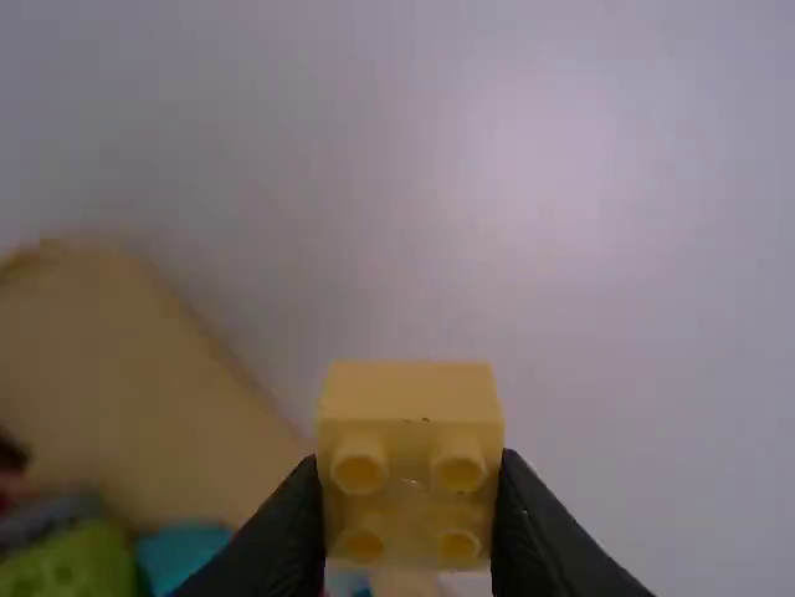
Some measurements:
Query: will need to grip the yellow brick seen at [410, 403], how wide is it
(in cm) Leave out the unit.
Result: 3.1
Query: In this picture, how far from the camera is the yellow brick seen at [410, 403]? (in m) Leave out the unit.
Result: 0.085
